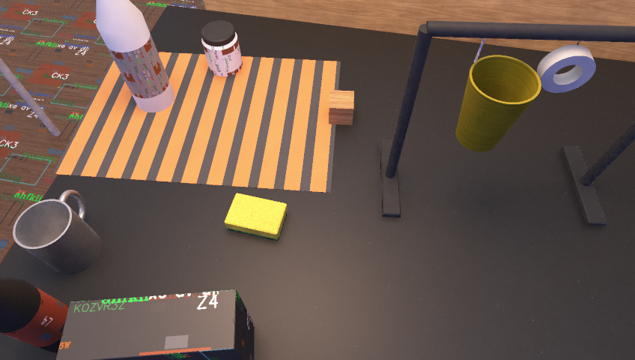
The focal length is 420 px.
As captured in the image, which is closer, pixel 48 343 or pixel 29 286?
pixel 29 286

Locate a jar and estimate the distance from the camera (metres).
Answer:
(222, 48), 0.826 metres

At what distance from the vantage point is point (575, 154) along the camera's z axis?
0.760m

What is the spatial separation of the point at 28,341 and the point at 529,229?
746mm

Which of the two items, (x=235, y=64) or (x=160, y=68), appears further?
(x=235, y=64)

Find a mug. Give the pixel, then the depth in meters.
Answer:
(49,225), 0.650 meters

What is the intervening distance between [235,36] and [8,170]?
51.93 inches

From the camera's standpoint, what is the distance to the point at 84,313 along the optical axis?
46.3 cm

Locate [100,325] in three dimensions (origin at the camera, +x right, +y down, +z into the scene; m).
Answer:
(-0.236, 0.158, 0.456)

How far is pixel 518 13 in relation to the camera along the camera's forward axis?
108.6 cm

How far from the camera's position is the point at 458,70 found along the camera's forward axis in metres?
0.898

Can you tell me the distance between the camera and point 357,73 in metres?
0.896

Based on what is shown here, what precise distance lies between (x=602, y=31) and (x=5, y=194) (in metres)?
1.858

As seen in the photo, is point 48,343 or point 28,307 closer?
point 28,307

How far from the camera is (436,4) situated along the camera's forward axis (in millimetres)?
1112

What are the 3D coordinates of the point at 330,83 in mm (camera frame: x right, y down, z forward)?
(27, -202, 878)

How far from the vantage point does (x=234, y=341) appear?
1.465ft

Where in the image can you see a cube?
(341, 107)

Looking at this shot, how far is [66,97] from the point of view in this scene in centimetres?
183.7

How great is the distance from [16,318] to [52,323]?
6.2 cm
